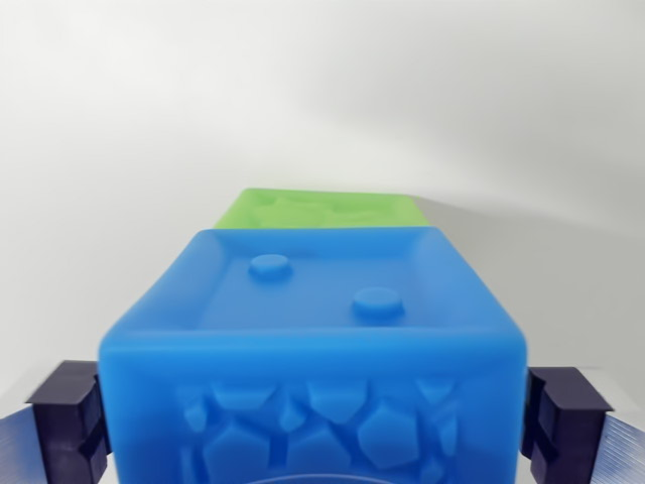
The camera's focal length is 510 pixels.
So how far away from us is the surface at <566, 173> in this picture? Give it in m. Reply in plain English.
From the viewpoint of this photo, the surface at <566, 173> is 0.160 m away.
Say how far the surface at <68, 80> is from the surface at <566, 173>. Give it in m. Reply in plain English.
The real-world distance between the surface at <68, 80> and the surface at <566, 173> is approximately 0.154 m.
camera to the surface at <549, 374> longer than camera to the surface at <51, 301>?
No
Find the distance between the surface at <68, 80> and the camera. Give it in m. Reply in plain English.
In this image, the depth of the surface at <68, 80> is roughly 0.152 m.
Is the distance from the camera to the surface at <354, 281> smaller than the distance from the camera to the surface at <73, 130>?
Yes
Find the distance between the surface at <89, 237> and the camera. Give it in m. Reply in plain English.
Measured from the camera, the surface at <89, 237> is 0.166 m away.
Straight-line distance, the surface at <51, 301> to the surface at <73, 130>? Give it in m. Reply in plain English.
The segment joining the surface at <51, 301> and the surface at <73, 130> has a length of 0.058 m.
